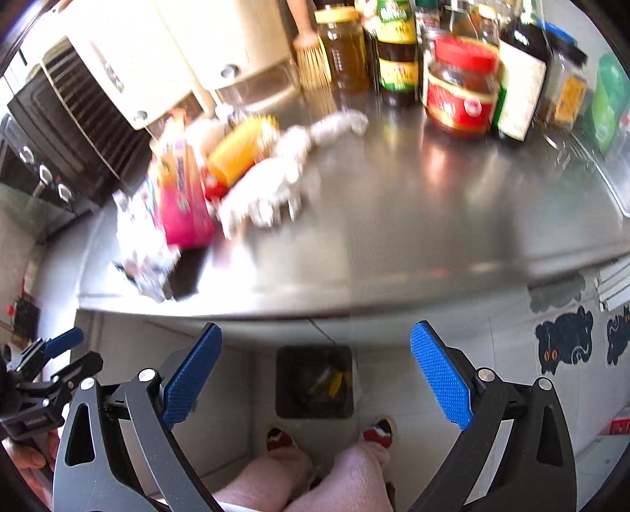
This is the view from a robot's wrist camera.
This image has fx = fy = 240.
In camera coordinates, the point at (376, 360) has a depth of 84.0 cm.
Measured from the camera, the point at (372, 112) is 27.0 cm away.
As the crow flies, the point at (372, 112) to the point at (194, 260) is 27.8 cm.
The point at (172, 331) is at a depth of 49.9 cm.
